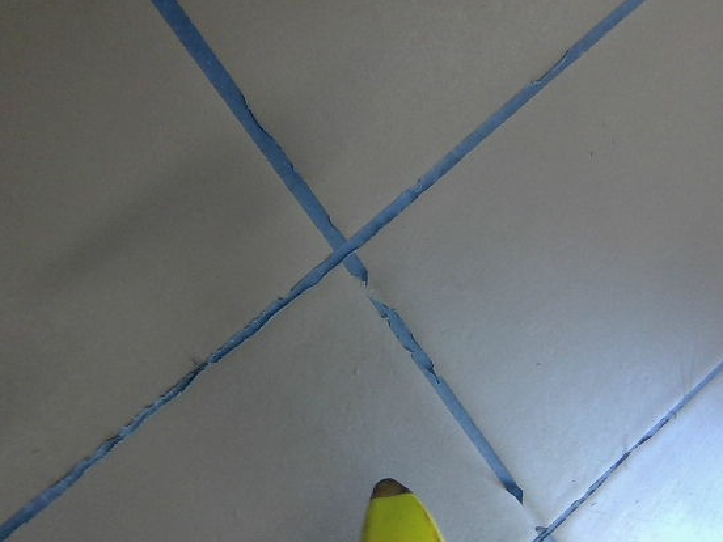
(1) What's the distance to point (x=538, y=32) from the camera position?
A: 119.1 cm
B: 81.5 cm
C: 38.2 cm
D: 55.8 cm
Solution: C
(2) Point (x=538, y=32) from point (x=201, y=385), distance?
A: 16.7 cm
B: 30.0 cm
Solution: B
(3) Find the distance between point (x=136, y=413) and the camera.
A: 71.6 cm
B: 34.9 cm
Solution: B
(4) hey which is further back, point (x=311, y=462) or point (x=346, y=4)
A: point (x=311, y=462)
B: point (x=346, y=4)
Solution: A
